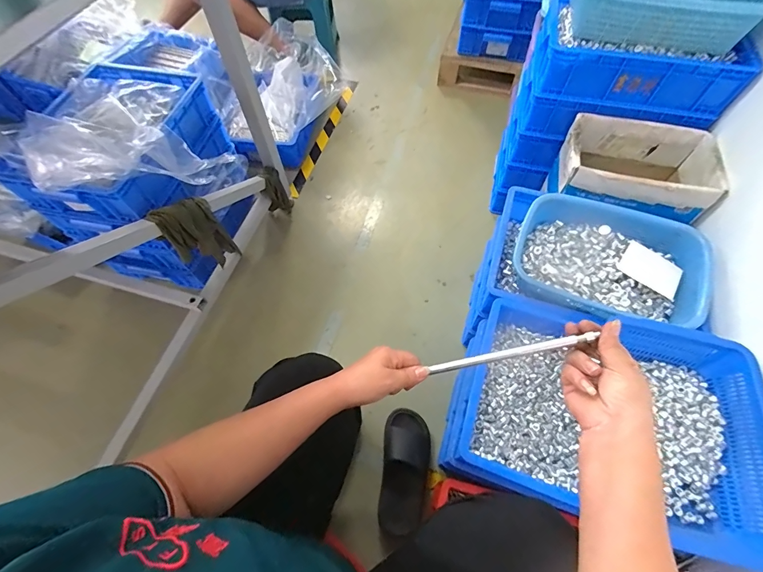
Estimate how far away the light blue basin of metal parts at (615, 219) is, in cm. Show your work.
Edges: (516, 240), (711, 284)
Physical span: about 40.9 cm
Span in pixels = sqrt((711 - 516)^2 + (284 - 240)^2) = 200 px
Focal length: about 360 px
Depth = focal length * physical span / span in pixels = 360 * 40.9 / 200 = 73.6 cm
